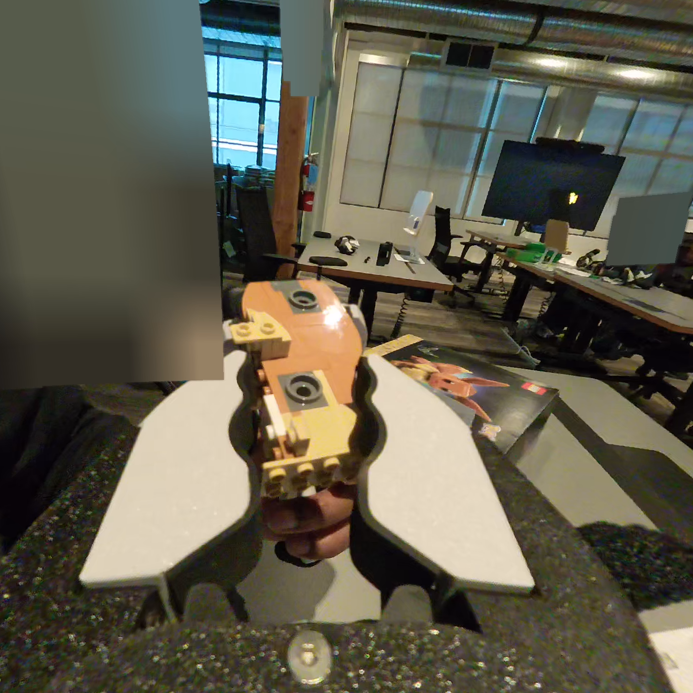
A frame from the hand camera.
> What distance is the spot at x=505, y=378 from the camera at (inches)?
Depth: 24.9 in.
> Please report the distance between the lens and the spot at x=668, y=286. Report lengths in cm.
The spot at x=668, y=286 sits about 461.8 cm away.
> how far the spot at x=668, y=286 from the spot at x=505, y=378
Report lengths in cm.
Looks like 509.7 cm.
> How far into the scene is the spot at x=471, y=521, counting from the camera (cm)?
Approximately 7.2 cm.
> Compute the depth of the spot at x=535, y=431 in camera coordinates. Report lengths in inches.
It's about 22.3 in away.
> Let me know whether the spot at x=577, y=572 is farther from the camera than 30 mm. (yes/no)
Yes
